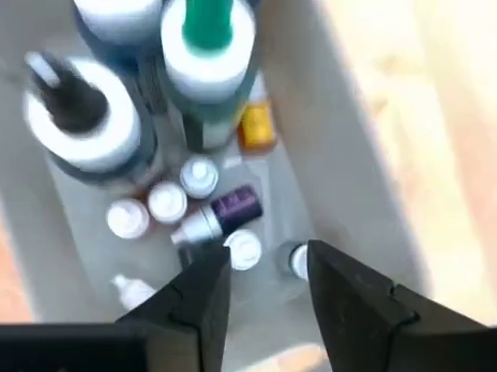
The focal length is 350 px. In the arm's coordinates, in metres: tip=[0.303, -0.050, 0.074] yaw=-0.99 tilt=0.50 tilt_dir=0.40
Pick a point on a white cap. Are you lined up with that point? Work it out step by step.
White cap: pixel (242, 242)
Going straight down, the gripper lands at: (246, 248)
Error right in the image ≈ -0.001 m
Error up in the image ≈ 0.003 m
Image right, in the arm's axes = (cos(yaw), sin(yaw)) = (cos(-0.99), sin(-0.99)) = (0.549, -0.836)
Image up, in the arm's axes = (-sin(yaw), cos(yaw)) = (0.836, 0.549)
Move = error right × image right + error up × image up = -0.001 × (0.549, -0.836) + 0.003 × (0.836, 0.549) = (0.002, 0.002) m
Target = tip + move = (0.303, -0.050) + (0.002, 0.002) = (0.305, -0.048) m
Length of the move = √(0.002² + 0.002²) = 0.003 m
Lined up (within 0.02 m)? 0.003 < 0.02, so yes
